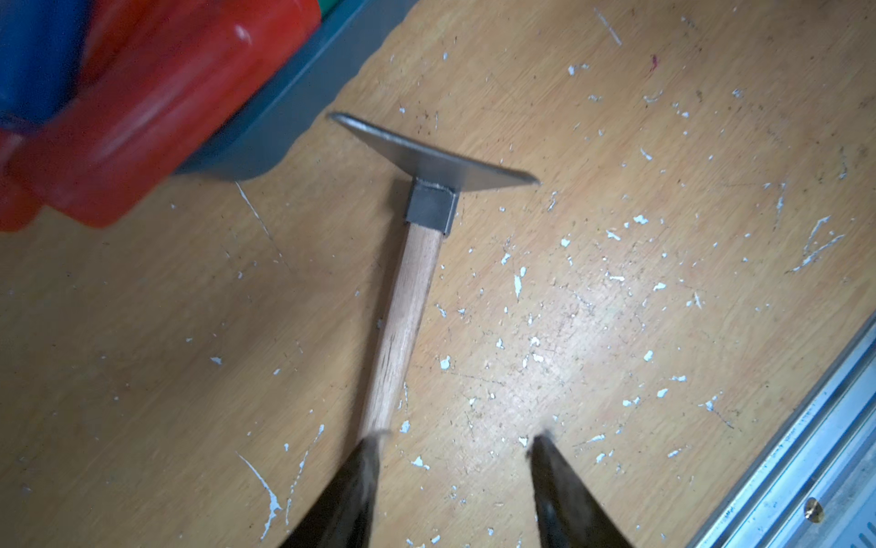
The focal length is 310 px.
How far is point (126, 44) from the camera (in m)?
0.101
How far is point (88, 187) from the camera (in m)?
0.090
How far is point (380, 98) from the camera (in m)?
0.210
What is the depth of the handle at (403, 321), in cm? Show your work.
Real size ≈ 12.7 cm
Endpoints: (375, 431), (427, 228)
Size in pixels = sqrt((427 - 375)^2 + (431 - 228)^2) = 210 px
Depth = focal length * real size / size in pixels = 310 * 12.7 / 210 = 18.7 cm
